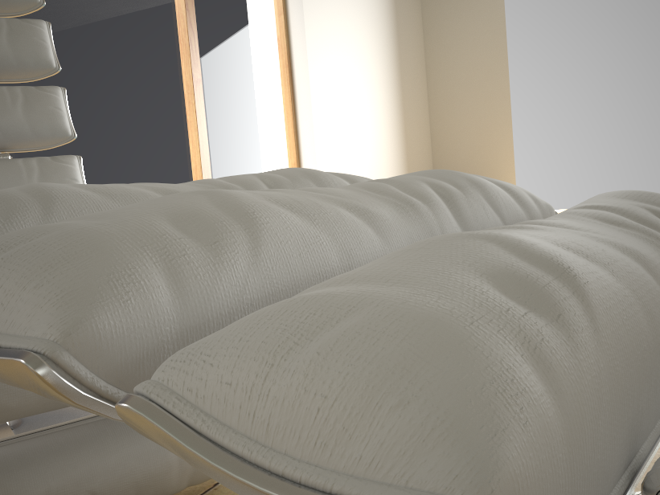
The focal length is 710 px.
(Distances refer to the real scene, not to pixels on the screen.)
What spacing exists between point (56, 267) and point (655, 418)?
26 cm

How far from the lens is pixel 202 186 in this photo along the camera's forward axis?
0.58 m

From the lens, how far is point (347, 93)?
5023 mm

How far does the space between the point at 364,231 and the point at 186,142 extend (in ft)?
11.3

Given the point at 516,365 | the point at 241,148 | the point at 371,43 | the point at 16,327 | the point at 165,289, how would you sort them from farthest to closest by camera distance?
the point at 371,43 → the point at 241,148 → the point at 165,289 → the point at 16,327 → the point at 516,365

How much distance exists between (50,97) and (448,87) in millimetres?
5207

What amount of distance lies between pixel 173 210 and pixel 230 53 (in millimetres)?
3928

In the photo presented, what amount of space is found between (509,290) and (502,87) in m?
6.14

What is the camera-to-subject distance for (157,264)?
0.99 ft

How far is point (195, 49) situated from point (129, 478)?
3.22 metres

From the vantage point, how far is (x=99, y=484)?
87 cm

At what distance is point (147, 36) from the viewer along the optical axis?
11.5ft

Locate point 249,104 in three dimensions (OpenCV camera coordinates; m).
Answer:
(-0.48, -0.86, 4.24)

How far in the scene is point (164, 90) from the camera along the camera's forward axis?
3.59m

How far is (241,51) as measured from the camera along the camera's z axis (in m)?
4.18

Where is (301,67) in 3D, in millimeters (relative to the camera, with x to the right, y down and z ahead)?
(-186, -1163, 4578)

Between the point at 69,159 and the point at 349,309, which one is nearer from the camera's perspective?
the point at 349,309

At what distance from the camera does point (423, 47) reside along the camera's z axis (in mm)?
6329

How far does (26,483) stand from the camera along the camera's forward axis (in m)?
0.83

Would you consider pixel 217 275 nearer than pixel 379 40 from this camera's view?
Yes

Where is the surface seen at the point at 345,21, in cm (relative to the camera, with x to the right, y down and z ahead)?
(11, -160, 502)

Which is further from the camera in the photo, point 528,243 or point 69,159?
point 69,159

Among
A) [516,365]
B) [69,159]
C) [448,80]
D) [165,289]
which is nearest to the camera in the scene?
[516,365]
